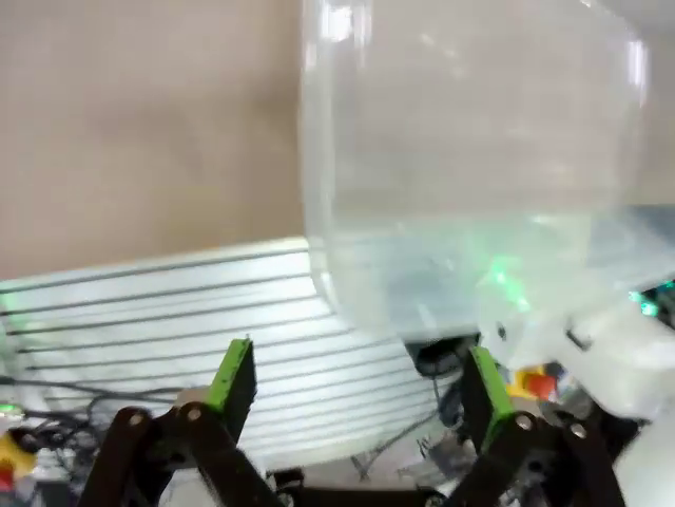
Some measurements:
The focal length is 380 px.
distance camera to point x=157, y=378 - 17.3 in
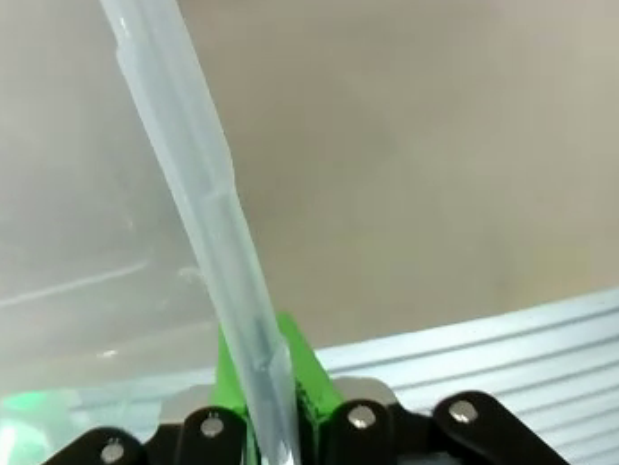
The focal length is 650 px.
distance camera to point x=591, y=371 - 19.7 in
